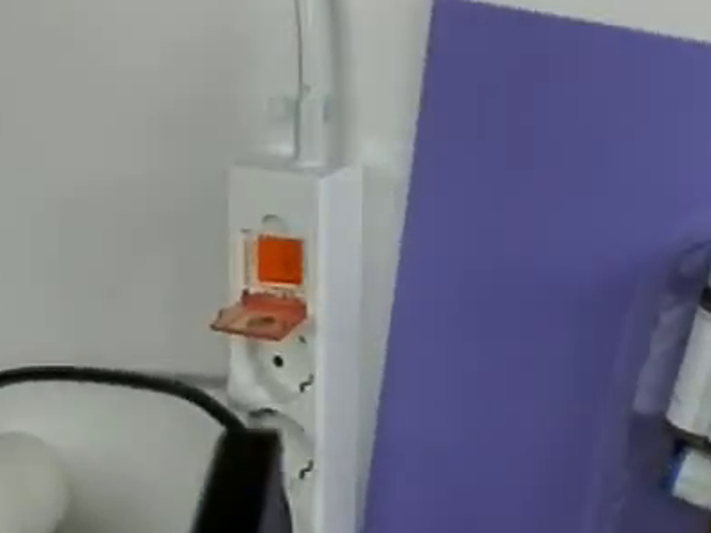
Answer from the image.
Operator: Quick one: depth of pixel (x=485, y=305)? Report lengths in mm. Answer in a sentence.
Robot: The distance from the camera to pixel (x=485, y=305) is 574 millimeters.
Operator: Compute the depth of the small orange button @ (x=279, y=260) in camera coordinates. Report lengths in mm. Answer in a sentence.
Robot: The small orange button @ (x=279, y=260) has a depth from the camera of 569 millimeters.
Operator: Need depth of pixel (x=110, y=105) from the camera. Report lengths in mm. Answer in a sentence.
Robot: The distance from the camera to pixel (x=110, y=105) is 628 millimeters.
